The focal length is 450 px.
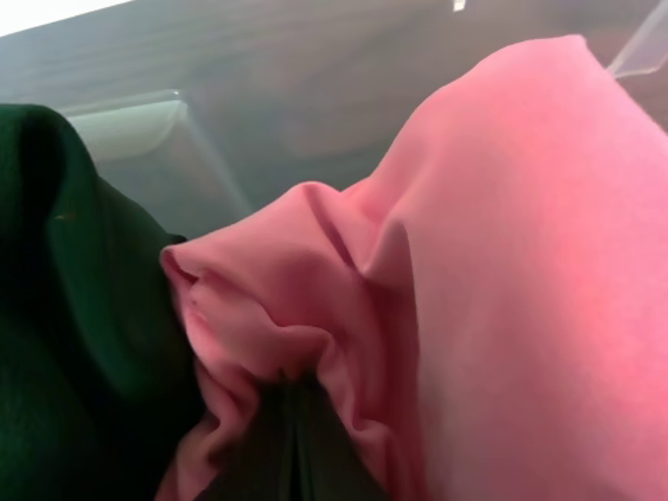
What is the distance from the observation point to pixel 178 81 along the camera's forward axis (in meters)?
0.24

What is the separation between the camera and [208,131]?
22.9 centimetres

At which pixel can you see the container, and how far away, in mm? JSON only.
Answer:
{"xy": [138, 128], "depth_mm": 235}

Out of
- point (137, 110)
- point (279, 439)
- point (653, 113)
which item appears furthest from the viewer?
point (137, 110)

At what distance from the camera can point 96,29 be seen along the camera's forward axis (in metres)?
0.26

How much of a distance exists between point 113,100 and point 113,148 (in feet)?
0.10

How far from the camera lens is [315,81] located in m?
0.23

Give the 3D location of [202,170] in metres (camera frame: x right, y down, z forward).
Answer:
(-0.066, -0.040, 0.222)

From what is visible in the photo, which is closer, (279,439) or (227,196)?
(279,439)

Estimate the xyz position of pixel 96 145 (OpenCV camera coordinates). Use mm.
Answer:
(-129, -57, 234)

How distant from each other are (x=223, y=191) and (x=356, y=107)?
7.8cm

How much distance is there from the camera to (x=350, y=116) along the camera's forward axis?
22.3cm

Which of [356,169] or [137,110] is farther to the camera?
[137,110]

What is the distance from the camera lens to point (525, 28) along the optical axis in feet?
0.76

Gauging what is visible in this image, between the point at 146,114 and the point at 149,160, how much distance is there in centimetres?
3.0

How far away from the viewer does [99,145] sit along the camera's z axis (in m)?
0.23

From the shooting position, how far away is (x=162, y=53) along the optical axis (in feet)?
0.82

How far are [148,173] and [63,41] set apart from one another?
4.67 inches
